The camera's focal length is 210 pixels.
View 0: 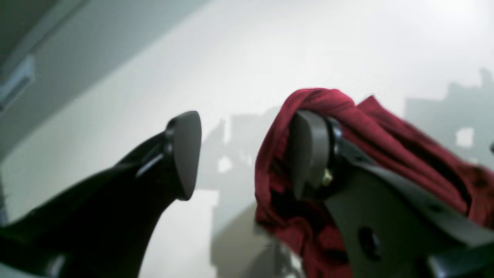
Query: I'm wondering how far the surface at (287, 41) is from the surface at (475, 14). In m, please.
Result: About 0.183 m
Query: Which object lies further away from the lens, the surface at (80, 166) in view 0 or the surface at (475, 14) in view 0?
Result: The surface at (80, 166) in view 0
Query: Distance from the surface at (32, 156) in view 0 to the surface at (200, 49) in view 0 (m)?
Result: About 0.366 m
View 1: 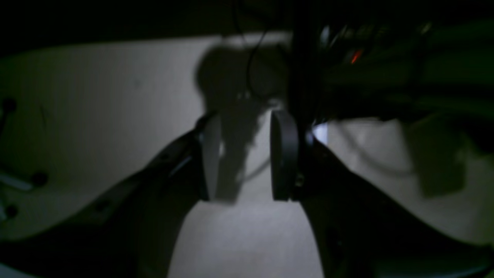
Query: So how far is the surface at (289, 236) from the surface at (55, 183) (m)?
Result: About 0.278 m
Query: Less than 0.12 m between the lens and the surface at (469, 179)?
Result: No
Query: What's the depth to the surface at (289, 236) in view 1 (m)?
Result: About 0.226 m
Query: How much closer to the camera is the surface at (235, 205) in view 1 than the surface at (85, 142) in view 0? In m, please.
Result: 0.109 m
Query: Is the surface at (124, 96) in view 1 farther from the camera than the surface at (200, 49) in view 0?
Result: No
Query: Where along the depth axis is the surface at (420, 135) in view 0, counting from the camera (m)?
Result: About 0.190 m
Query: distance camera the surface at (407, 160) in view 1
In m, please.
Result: About 0.212 m
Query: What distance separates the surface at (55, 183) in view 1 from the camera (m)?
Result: About 0.246 m
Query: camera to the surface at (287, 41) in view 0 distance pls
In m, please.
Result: About 0.255 m
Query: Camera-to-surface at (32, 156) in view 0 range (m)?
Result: About 0.369 m
